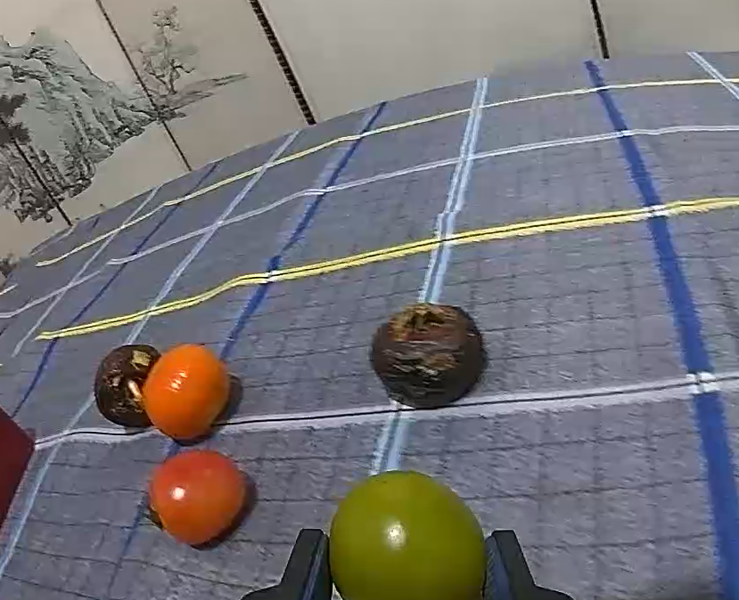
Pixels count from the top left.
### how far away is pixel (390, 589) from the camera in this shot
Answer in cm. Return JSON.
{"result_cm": 9.9}

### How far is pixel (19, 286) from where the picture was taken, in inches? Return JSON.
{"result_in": 25.4}

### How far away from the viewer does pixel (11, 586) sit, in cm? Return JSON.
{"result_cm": 19.6}

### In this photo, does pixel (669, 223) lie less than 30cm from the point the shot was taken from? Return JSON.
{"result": true}

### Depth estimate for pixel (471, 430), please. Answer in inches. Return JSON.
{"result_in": 6.8}

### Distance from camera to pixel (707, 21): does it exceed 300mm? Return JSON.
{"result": true}

